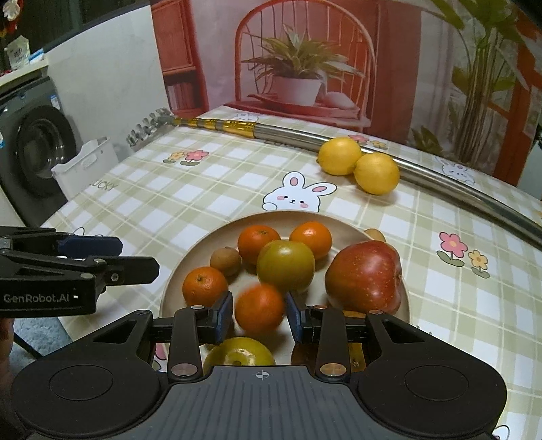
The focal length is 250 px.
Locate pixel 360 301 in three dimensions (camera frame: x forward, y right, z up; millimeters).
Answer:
(154, 66, -42)

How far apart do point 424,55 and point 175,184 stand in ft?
2.081

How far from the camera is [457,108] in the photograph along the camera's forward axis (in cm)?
43.2

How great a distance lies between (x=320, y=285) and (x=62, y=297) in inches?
7.56

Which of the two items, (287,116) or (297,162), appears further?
(287,116)

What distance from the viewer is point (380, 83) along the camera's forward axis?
510mm

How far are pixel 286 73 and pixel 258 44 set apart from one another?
12.1 centimetres

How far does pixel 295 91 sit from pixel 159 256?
0.613 meters

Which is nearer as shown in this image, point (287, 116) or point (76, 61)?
point (287, 116)

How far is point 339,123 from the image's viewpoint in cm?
64.5

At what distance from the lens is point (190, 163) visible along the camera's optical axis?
1.307 feet

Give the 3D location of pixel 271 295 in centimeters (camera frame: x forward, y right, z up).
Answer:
(14.8, 0.7, -3.5)

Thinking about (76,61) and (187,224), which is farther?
(76,61)

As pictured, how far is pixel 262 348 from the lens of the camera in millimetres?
144

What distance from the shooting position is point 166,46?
660 millimetres

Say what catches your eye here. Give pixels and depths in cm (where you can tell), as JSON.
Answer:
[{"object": "small brown fruit", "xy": [225, 259], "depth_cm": 21.6}, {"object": "beige plate", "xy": [190, 257], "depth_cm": 22.2}, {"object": "washing machine", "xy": [37, 152]}, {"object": "long metal pole", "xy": [287, 134], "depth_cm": 40.0}, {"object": "green-yellow fruit", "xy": [286, 266], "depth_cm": 18.3}, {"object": "white basket", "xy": [85, 166], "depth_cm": 93.4}]

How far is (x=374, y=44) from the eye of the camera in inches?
17.29

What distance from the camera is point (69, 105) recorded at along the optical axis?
3.313ft
